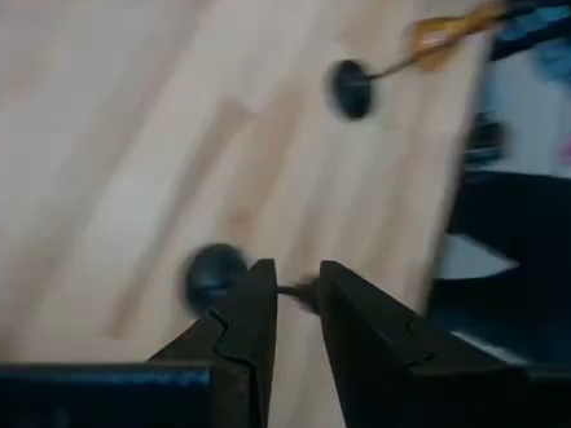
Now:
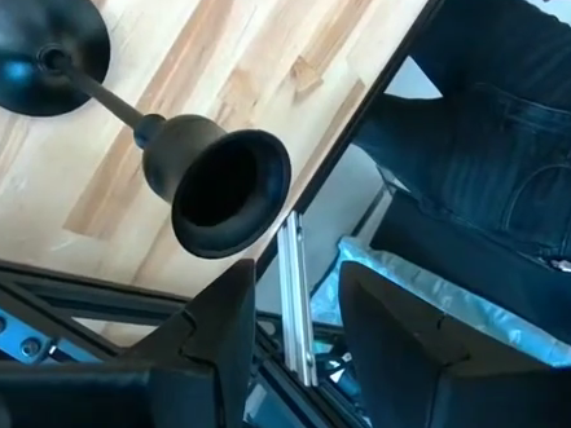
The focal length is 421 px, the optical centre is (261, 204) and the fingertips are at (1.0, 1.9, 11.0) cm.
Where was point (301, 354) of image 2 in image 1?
out of view
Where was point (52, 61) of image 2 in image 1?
[229, 288]
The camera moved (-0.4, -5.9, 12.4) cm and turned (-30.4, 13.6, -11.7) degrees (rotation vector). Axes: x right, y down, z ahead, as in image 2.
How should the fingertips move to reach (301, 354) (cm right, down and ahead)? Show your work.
Match in image 1: out of view, so can't triangulate
Depth by eye ≈ 35.0 cm
Right of the camera = (x - centre x) × depth / focal length = (301 - 261) × 35.0 / 421 = 3.3 cm
Down from the camera = (y - centre y) × depth / focal length = (354 - 204) × 35.0 / 421 = 12.5 cm
Offset = (right, down, depth) - fingertips = (3.3, 12.5, 35.0) - (1.0, 1.9, 11.0) = (2.3, 10.6, 24.0) cm
Between the fingers? no
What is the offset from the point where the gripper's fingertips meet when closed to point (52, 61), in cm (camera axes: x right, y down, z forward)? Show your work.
Match in image 1: (229, 288)
Lens distortion: small
Corrected for the turn = (229, 288) rotated by (30.4, -13.6, 11.7) degrees = (125, 36)
Parallax in x = 125 - 52 = 73 px
Pixels from centre = 125 - 261 = -136 px
Depth = (focal length × move right - pixels from centre × move ahead) / parallax = (421 × (-0.4) - (-136) × 12.4) / 73 = (-168.4 - (-1686.4)) / 73 = 1518 / 73 = 20.8 cm
Right of the camera ≈ -10.4 cm
Down from the camera ≈ -7.2 cm
Offset = (right, down, depth) - fingertips = (-10.4, -7.2, 20.8) - (1.0, 1.9, 11.0) = (-11.4, -9.1, 9.8) cm
Between the fingers? no
